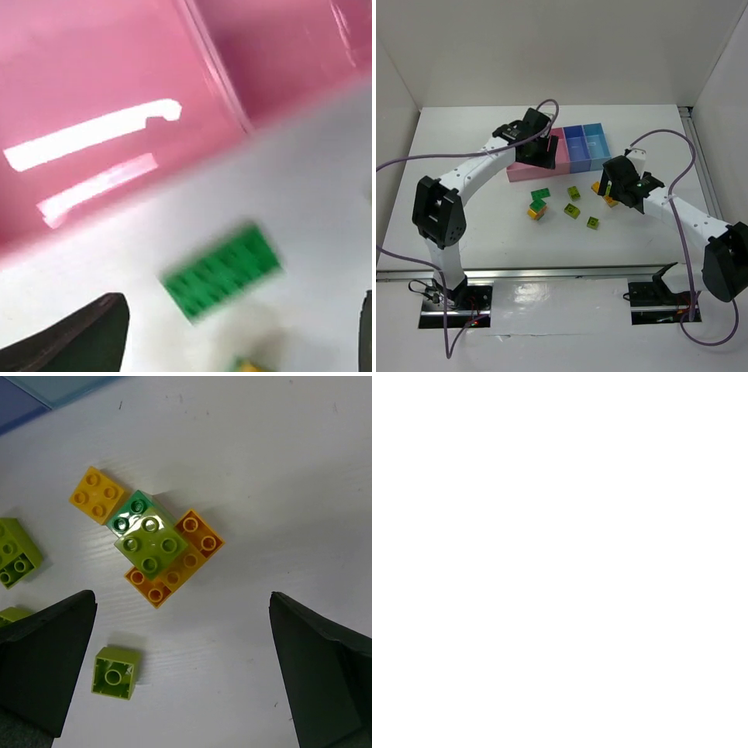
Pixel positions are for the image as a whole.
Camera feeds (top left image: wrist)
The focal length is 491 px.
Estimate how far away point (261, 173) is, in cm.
27.3
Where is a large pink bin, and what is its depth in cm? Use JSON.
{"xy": [80, 86], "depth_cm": 25.2}
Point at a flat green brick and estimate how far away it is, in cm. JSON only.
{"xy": [220, 272], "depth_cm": 28.3}
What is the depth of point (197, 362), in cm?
30.5
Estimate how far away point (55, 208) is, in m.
0.270
